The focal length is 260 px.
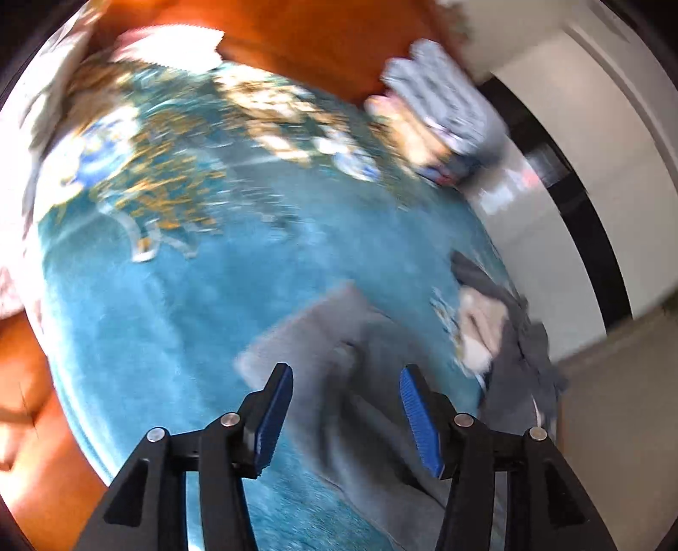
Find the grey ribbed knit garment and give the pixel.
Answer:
(340, 341)

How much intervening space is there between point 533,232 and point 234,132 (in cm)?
190.8

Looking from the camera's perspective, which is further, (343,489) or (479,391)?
(479,391)

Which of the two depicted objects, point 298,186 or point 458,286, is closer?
point 298,186

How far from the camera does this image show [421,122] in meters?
0.832

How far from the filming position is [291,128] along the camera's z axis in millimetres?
445

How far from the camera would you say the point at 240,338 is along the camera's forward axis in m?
0.188

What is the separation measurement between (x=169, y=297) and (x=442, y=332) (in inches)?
16.07

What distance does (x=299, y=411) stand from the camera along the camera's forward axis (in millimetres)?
179

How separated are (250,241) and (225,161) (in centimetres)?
12.3

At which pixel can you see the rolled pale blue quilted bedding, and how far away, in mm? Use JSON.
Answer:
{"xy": [446, 101], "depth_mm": 716}

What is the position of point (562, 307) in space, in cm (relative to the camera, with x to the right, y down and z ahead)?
(168.9, 19.3, 144.3)

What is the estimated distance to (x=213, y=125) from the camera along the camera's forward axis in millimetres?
297

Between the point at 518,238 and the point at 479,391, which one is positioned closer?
the point at 479,391

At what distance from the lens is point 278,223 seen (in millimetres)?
286

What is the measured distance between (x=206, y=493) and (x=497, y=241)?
201.9 centimetres

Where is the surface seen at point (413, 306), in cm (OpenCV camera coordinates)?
(11.7, 4.7, 39.9)

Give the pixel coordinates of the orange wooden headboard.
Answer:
(297, 45)

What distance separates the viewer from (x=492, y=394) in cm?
36.0

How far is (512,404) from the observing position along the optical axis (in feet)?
1.164
